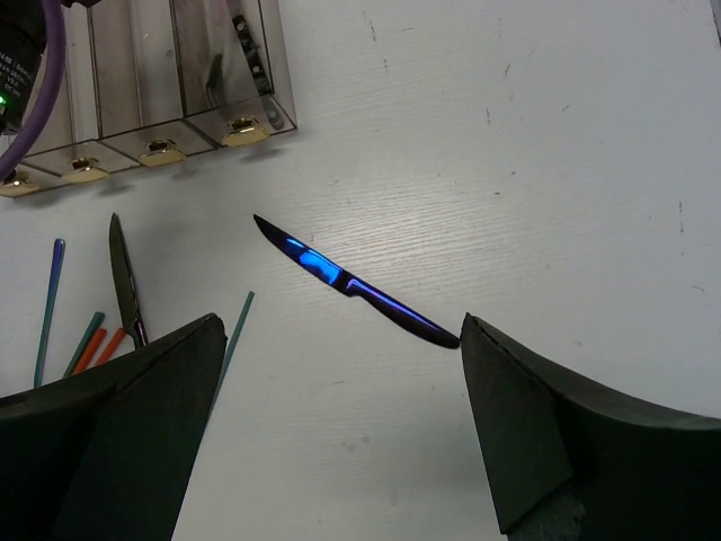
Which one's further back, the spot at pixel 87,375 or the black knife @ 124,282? The black knife @ 124,282.
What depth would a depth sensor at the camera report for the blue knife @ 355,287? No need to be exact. 39 centimeters.
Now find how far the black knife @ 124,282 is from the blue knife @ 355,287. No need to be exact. 23 centimeters.
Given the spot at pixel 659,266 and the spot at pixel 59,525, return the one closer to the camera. The spot at pixel 59,525.
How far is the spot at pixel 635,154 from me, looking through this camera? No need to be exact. 35 centimeters.
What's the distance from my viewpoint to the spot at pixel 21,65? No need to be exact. 24 centimeters.
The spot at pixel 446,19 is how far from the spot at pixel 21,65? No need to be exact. 33 centimeters.
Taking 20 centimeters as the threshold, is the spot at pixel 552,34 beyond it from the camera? Yep.
